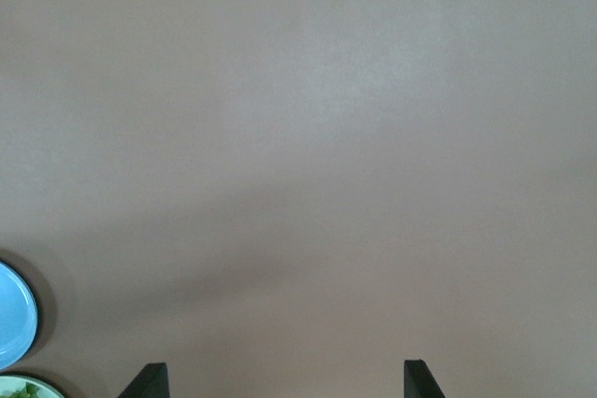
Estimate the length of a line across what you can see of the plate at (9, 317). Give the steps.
Real span ≈ 15.5 cm
Opposite edges: (9, 268), (9, 365)
Apparent span = 365 - 268 = 97 px
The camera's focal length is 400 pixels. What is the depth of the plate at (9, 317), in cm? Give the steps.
Distance = focal length * real span / apparent span = 400 * 15.5 / 97 = 63.9 cm
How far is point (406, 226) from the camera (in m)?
0.630
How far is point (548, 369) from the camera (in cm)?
70.0
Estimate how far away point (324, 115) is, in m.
0.586
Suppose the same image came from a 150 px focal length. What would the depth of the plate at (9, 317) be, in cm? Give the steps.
Distance = focal length * real span / apparent span = 150 * 15.5 / 97 = 24.0 cm
